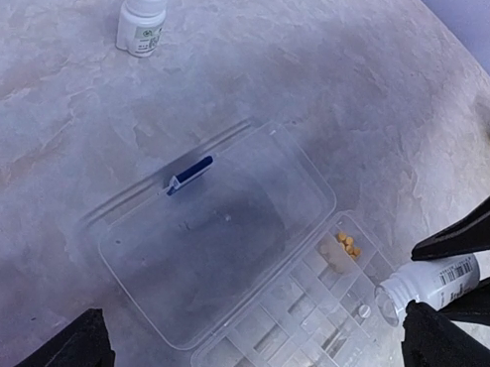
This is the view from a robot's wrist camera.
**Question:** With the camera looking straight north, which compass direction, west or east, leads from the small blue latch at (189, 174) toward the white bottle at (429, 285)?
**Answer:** east

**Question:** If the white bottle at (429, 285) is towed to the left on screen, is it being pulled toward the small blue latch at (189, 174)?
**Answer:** yes

